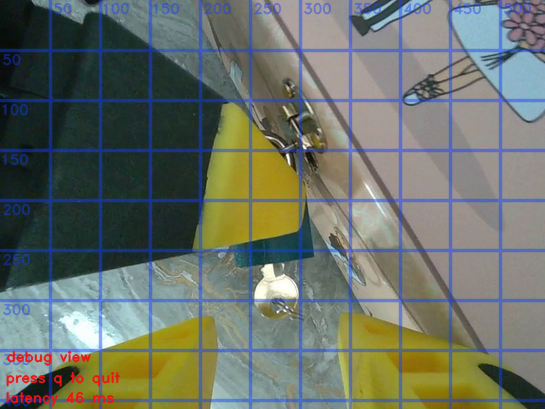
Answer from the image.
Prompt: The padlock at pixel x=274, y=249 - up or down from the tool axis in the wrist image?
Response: Up

